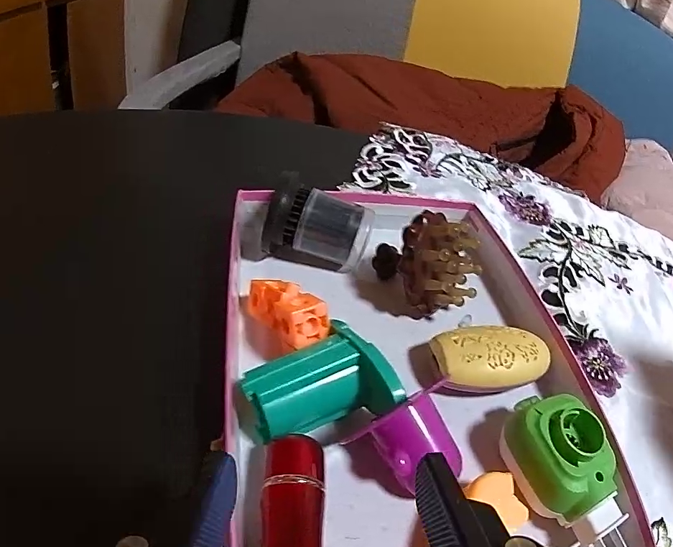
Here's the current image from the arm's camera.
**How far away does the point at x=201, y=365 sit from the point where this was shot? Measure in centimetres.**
approx. 23.0 cm

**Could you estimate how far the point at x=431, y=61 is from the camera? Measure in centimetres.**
approx. 91.1 cm

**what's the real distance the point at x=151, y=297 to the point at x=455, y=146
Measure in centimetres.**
approx. 38.2 cm

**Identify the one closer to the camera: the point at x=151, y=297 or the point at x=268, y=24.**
the point at x=151, y=297

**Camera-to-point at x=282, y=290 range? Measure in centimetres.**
approx. 23.5 cm

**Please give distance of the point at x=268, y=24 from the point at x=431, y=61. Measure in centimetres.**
approx. 38.3 cm

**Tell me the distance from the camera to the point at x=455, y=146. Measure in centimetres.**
approx. 49.6 cm

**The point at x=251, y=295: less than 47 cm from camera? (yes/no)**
yes

